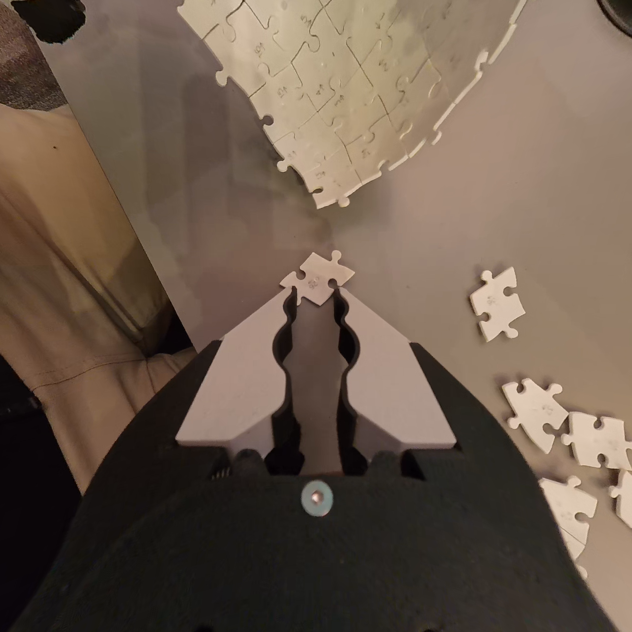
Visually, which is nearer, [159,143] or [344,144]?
[344,144]

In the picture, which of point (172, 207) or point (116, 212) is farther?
point (116, 212)

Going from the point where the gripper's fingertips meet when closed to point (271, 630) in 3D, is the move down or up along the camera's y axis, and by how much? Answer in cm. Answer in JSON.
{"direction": "down", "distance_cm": 5.8}

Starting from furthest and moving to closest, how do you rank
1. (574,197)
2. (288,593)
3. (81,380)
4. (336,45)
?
(81,380) > (574,197) > (336,45) > (288,593)

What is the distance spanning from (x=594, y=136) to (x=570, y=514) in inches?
8.29

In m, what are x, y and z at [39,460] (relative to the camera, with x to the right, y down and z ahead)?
(-0.156, 0.082, 0.149)

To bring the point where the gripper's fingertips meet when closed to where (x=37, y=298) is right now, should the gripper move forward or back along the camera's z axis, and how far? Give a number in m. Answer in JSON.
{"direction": "forward", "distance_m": 0.045}

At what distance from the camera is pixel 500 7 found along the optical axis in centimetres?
8.5

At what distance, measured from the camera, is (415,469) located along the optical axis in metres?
0.060

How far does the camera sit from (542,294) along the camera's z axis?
15.0cm

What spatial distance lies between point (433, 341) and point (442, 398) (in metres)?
0.084

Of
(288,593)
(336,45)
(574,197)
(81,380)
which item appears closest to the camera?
(288,593)

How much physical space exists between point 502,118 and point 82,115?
258 mm

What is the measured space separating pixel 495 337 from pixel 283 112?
6.66 inches

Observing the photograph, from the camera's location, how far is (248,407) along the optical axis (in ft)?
0.232

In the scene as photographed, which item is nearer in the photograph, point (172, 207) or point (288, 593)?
point (288, 593)

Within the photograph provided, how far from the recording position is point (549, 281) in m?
0.151

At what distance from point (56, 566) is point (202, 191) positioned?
0.553ft

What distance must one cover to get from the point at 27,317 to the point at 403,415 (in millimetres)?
259

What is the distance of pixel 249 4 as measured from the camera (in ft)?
0.390

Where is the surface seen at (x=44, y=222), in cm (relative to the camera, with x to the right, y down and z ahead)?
(-21.3, -7.3, 20.8)

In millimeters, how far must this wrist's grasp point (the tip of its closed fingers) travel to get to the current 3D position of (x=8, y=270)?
227

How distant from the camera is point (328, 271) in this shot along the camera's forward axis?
0.155 meters

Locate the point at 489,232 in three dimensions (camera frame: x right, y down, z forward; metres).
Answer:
(0.100, -0.049, 0.154)

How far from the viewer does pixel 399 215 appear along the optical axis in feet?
0.514

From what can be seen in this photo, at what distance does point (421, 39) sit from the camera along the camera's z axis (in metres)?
0.112

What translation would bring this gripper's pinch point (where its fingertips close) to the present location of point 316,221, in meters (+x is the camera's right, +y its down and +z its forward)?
(0.000, -0.042, 0.006)
